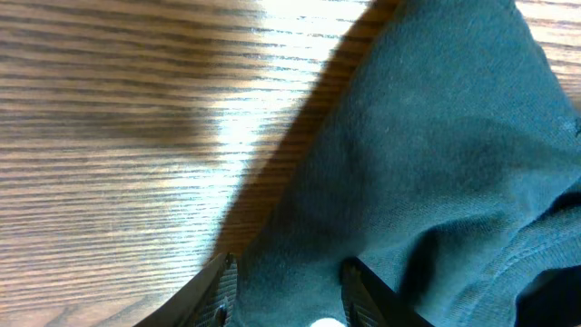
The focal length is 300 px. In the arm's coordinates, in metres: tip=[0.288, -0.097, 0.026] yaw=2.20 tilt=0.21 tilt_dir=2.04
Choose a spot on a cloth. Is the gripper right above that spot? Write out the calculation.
Cloth: pixel (434, 189)
Where the gripper would land: (274, 210)
Gap right in the picture ≈ 0.065 m
Gap up in the picture ≈ 0.010 m
Picture right, in the arm's axes = (cos(yaw), sin(yaw)) = (cos(2.20), sin(2.20)) = (-0.589, 0.808)
Picture up, in the arm's axes = (-sin(yaw), cos(yaw)) = (-0.808, -0.589)
Move = gap right × picture right + gap up × picture up = 0.065 × (-0.589, 0.808) + 0.010 × (-0.808, -0.589) = (-0.046, 0.047) m
Goal = tip + move = (0.288, -0.097) + (-0.046, 0.047) = (0.242, -0.050) m
Distance to move = √((-0.046)² + 0.047²) = 0.066 m
Lined up (within 0.02 m)? 0.066 ≥ 0.02, so no
